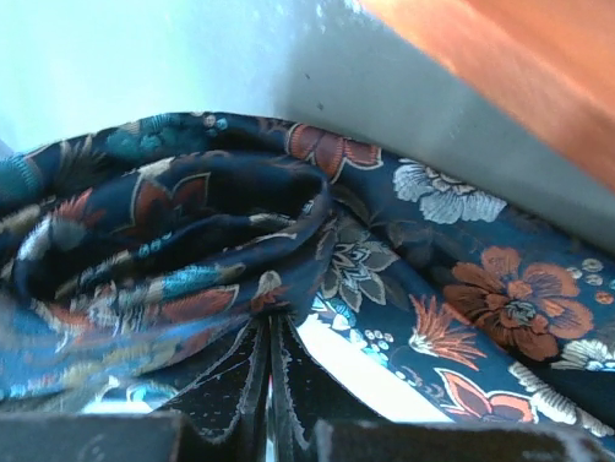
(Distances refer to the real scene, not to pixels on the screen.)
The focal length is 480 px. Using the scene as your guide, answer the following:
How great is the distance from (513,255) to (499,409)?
39 millimetres

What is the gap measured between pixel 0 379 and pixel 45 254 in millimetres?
27

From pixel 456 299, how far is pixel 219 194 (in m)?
0.065

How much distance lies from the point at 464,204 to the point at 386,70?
0.036 metres

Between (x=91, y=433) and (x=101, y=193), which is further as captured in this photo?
(x=101, y=193)

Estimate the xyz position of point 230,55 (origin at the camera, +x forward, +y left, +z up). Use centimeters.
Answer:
(14.0, 2.2, 5.0)

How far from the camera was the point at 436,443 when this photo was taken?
0.032m

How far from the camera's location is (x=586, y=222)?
0.337 ft

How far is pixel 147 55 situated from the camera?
0.533 feet

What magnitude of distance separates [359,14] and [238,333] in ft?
0.263

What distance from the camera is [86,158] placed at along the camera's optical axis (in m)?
0.110

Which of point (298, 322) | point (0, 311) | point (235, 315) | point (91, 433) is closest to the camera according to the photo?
point (91, 433)

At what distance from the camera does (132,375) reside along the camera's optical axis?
11.1cm

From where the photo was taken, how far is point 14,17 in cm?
20.3

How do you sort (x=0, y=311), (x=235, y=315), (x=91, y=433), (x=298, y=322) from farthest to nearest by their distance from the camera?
(x=298, y=322) > (x=235, y=315) > (x=0, y=311) > (x=91, y=433)

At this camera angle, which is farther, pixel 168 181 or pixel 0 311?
pixel 168 181

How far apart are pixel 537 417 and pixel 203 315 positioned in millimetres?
81

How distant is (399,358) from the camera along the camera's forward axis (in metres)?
0.130

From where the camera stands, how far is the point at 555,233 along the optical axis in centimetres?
10.5

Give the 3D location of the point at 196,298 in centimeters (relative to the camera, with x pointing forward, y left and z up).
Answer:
(10.3, 2.4, -1.5)

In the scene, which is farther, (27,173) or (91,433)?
(27,173)

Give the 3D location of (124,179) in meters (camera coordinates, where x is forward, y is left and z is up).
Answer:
(0.105, 0.041, 0.011)

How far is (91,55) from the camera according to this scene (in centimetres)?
18.2
